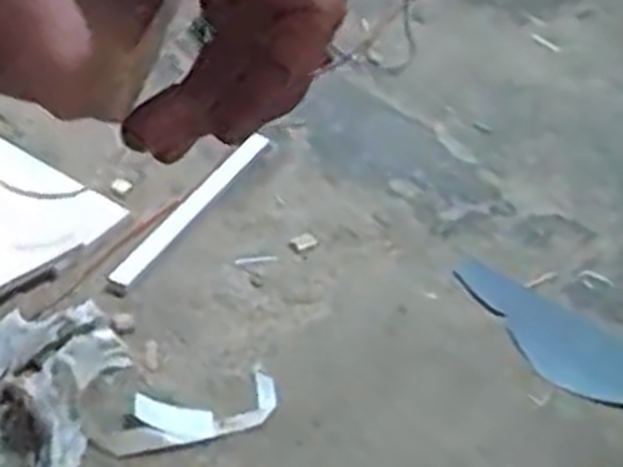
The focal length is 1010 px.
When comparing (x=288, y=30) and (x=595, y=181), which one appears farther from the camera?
(x=595, y=181)

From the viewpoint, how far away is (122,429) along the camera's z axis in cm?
117.2

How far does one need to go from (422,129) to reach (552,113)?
0.904 feet

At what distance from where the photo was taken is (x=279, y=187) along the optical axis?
158.4cm

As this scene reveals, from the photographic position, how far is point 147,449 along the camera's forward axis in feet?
3.819

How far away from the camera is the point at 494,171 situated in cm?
174.3

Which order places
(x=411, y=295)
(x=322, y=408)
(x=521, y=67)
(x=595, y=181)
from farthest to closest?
(x=521, y=67), (x=595, y=181), (x=411, y=295), (x=322, y=408)

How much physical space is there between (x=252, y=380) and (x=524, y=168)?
0.727m

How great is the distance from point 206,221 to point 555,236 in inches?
21.35

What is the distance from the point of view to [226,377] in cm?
127.5

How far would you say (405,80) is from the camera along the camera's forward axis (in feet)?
6.497

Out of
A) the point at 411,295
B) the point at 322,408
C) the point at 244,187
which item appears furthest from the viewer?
the point at 244,187

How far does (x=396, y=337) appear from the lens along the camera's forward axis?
136.9cm

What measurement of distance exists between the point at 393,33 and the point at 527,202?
22.94 inches

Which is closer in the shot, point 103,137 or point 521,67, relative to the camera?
point 103,137

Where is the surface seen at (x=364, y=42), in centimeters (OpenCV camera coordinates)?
(10.4, -38.3, 202.2)

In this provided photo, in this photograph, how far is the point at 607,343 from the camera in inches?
56.39

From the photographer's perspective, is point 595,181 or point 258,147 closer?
point 258,147

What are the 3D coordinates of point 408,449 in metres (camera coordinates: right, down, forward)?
(0.114, 0.258, 1.229)

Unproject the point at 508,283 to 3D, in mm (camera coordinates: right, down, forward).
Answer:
(280, 72, 1490)

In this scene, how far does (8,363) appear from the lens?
1.182 meters

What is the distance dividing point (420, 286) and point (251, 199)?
29.9cm

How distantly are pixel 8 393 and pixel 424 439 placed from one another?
50.2 cm
